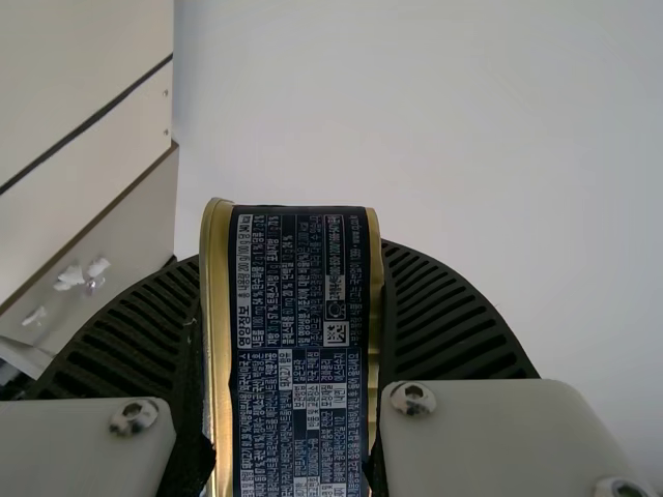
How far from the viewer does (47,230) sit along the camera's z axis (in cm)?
68.1

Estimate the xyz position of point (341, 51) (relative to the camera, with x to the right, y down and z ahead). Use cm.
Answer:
(1.4, -29.0, 61.0)

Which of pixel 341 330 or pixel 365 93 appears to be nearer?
pixel 341 330

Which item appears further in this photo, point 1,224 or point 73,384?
point 1,224

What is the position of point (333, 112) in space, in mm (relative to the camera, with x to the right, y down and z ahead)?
(2, -221, 687)

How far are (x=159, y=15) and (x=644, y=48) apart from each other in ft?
2.19

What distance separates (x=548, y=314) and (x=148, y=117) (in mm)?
884

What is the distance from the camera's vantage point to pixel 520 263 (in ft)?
2.47

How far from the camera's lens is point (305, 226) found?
10.7 cm

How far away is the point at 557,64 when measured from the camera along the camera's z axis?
0.50m

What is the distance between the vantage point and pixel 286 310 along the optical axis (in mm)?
106

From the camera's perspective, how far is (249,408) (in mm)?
106

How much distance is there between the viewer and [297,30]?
0.61 metres

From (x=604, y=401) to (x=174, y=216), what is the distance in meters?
1.14

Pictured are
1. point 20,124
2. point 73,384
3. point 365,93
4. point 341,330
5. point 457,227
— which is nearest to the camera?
point 73,384

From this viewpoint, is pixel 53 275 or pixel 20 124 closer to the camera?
pixel 20 124

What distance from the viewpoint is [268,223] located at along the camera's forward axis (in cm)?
10.6

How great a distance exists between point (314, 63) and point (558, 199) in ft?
1.46

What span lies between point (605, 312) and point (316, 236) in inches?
32.85

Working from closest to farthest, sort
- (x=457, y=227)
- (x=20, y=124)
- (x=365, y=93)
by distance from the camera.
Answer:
1. (x=20, y=124)
2. (x=365, y=93)
3. (x=457, y=227)

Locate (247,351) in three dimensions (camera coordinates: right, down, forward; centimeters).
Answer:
(-2.2, 2.9, 10.5)

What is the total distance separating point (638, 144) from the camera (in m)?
0.54

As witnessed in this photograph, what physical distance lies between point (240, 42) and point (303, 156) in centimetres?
22.1
